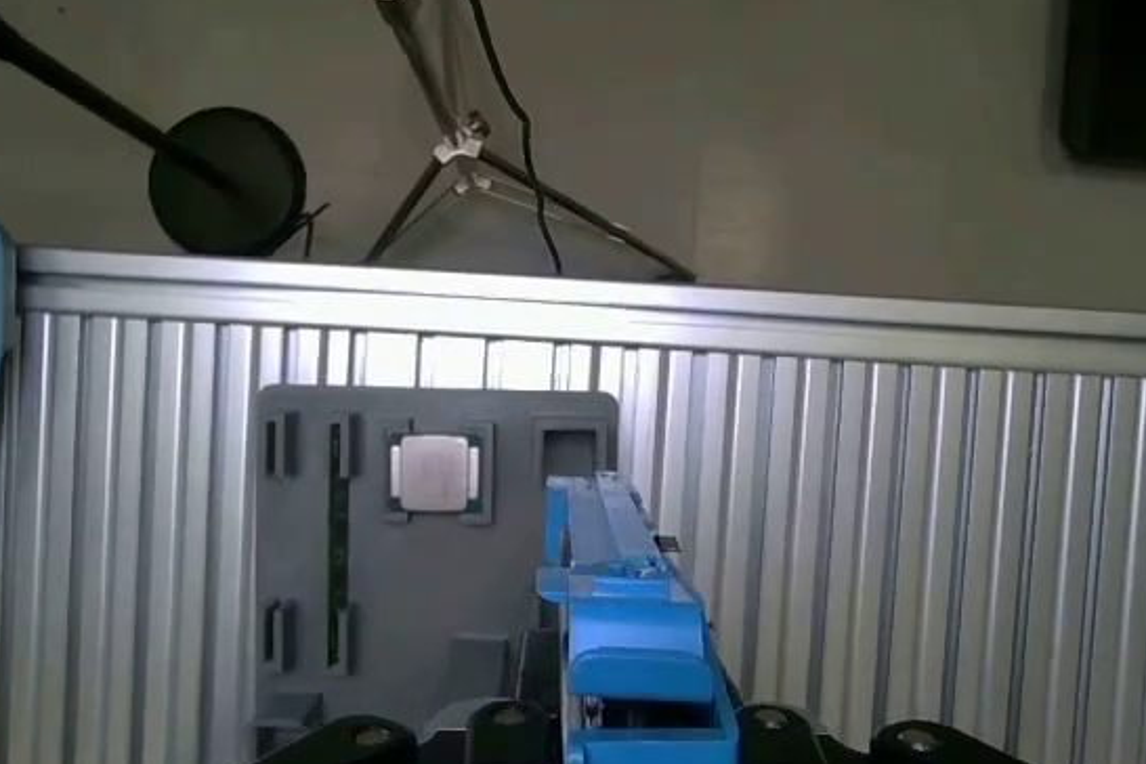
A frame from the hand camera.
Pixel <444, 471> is 2.3 cm above the work surface.
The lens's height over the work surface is 47.8 cm.
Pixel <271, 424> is 2.7 cm above the work surface.
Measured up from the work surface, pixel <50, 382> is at 0.0 cm.
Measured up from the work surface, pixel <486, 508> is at 1.8 cm.
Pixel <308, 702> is 1.9 cm above the work surface.
